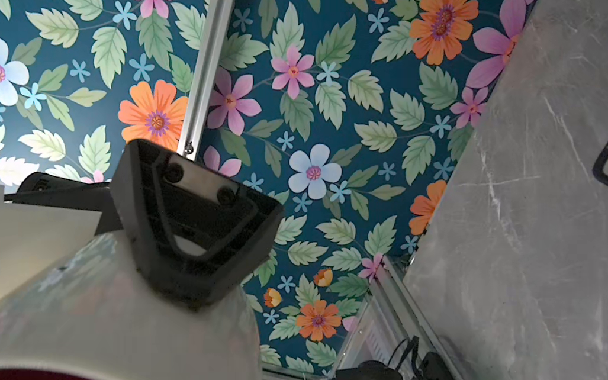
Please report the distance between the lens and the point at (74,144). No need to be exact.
60 cm

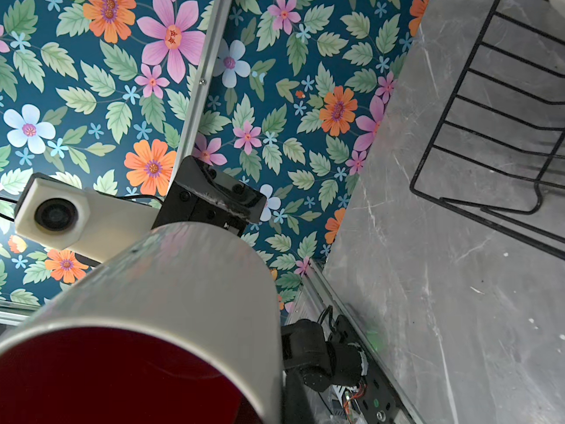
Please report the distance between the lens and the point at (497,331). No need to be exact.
33 cm

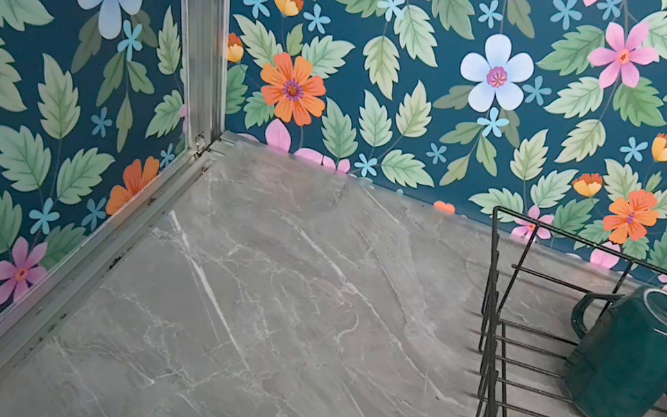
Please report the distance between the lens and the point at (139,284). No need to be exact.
46 cm

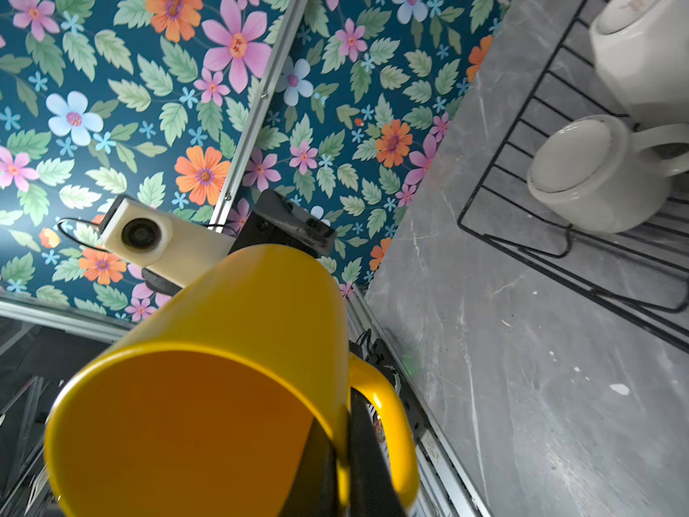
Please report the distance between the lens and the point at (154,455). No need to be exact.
10 cm

